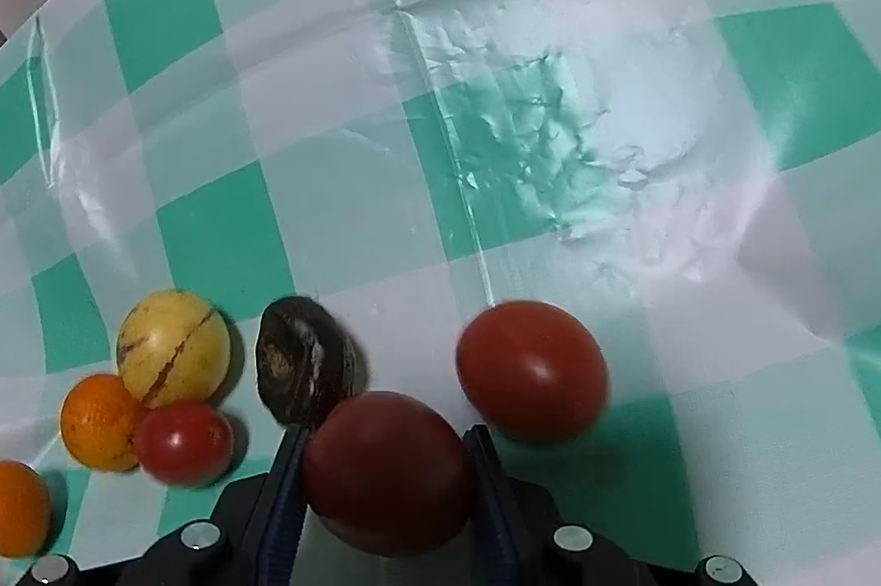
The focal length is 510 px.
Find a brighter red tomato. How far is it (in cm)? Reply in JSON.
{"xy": [530, 368], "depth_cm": 11.0}
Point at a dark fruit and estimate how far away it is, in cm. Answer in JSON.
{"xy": [303, 359], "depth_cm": 14.3}
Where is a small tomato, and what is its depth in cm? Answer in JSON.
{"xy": [183, 441], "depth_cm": 14.6}
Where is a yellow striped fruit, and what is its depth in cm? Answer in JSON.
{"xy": [174, 347], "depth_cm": 16.1}
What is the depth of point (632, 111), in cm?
13.5
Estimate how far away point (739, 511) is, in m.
0.090
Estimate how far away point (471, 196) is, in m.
0.156
